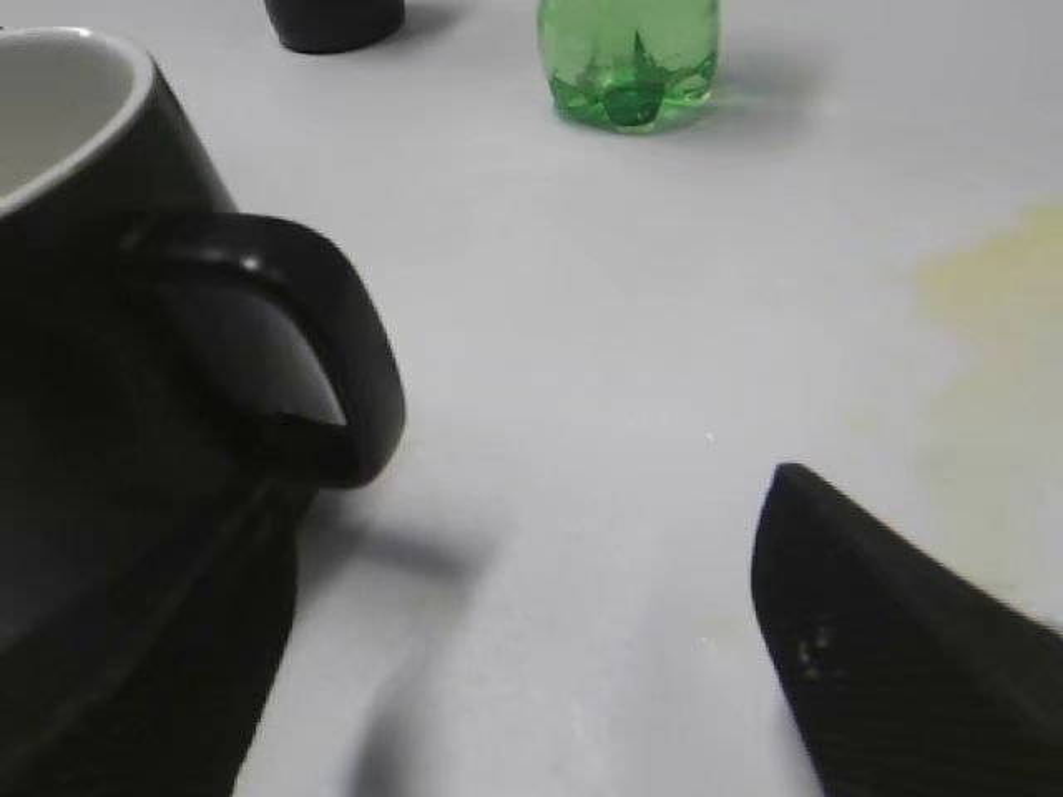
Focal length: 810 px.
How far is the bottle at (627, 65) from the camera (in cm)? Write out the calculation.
Actual size ≈ 5.7 cm
Edge pixels: (545, 65), (716, 65)
Size in the image = 716 − 545 = 171 px
Depth = focal length × actual size ÷ size in the image = 810 × 5.7 ÷ 171 = 27.0 cm
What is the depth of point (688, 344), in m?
0.20
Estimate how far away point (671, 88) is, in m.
0.27
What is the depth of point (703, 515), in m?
0.16
